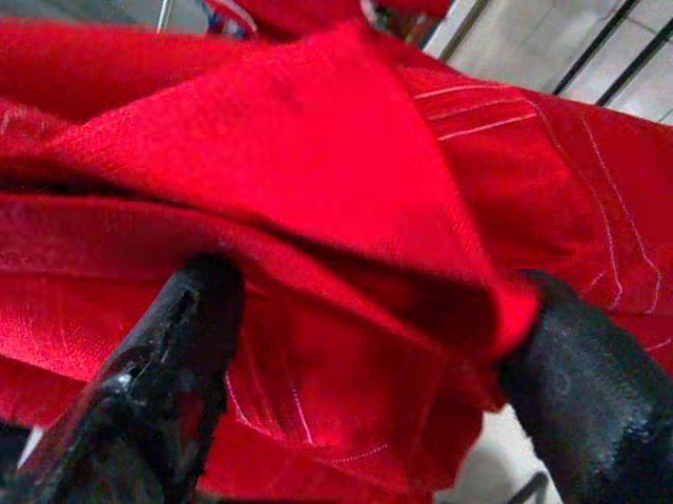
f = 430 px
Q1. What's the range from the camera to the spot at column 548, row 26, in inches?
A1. 36.8 in

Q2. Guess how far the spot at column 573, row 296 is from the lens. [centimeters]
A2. 7.7 cm

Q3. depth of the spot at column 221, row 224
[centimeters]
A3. 8.2 cm

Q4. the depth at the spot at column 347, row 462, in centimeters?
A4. 10.3 cm

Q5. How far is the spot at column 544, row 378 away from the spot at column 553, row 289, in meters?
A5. 0.017 m

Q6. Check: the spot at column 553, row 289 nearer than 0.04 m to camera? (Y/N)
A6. N

